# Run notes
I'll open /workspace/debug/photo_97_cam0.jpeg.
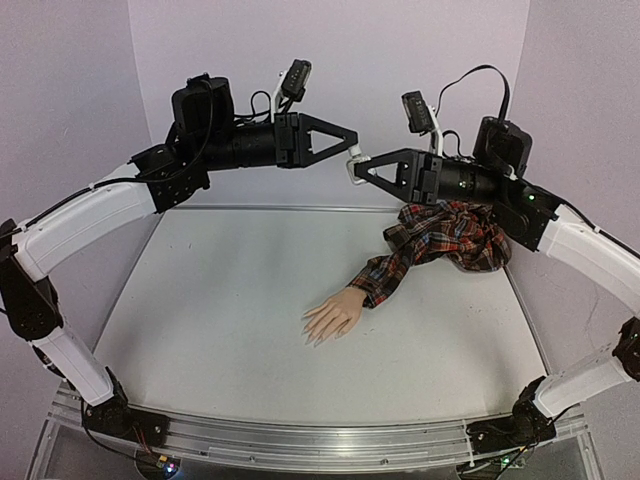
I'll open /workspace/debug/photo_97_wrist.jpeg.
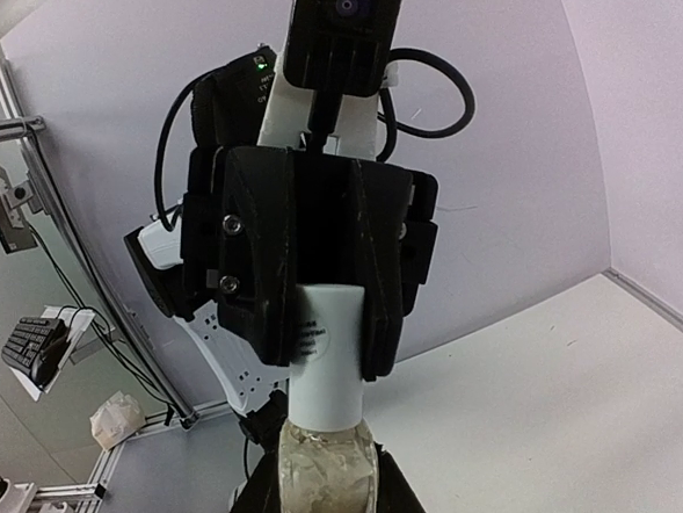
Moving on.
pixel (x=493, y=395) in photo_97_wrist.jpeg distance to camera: 625 mm
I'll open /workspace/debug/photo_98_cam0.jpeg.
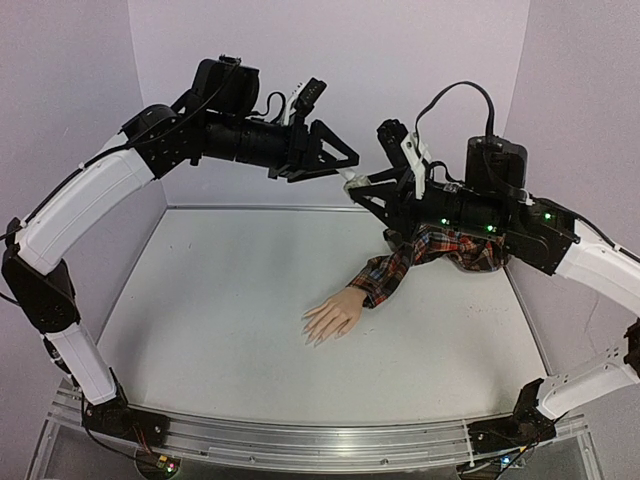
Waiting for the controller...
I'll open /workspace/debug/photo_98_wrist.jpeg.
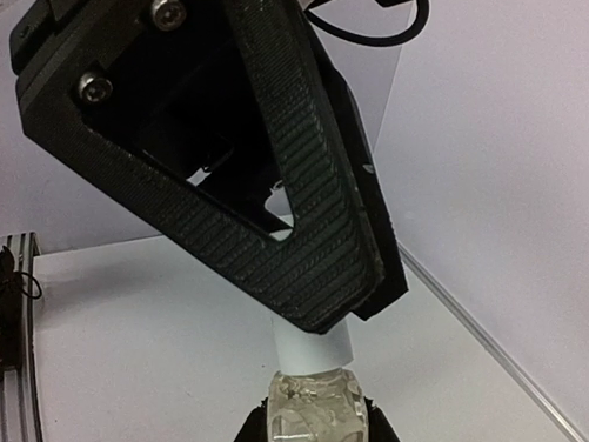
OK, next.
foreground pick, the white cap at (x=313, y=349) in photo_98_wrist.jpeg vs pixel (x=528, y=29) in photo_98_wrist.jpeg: the white cap at (x=313, y=349) in photo_98_wrist.jpeg
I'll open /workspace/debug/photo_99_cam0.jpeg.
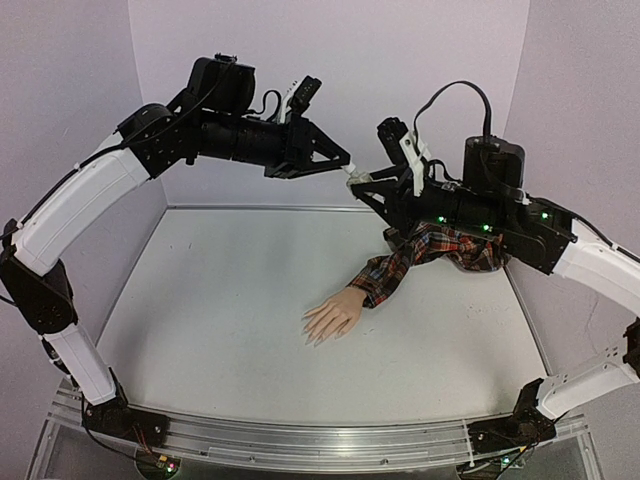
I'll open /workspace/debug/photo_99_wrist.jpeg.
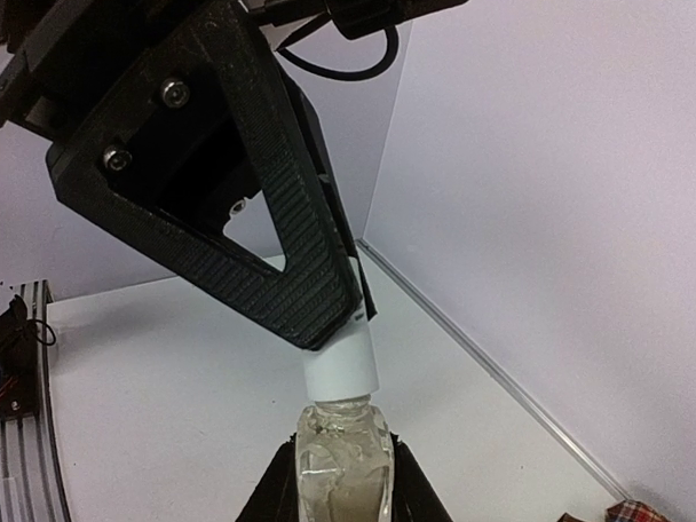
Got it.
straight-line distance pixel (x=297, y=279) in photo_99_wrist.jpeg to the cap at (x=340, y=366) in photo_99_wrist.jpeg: 21 mm
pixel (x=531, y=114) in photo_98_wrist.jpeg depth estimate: 555 mm
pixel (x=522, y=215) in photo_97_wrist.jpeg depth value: 743 mm
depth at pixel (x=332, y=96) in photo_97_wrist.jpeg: 136 mm
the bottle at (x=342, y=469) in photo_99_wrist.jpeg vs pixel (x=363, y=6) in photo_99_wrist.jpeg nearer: the bottle at (x=342, y=469) in photo_99_wrist.jpeg
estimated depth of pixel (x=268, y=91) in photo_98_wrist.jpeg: 65 mm
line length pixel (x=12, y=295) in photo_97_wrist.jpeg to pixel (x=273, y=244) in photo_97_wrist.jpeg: 1518 mm
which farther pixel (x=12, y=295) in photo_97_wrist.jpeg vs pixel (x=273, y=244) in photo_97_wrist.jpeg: pixel (x=12, y=295) in photo_97_wrist.jpeg
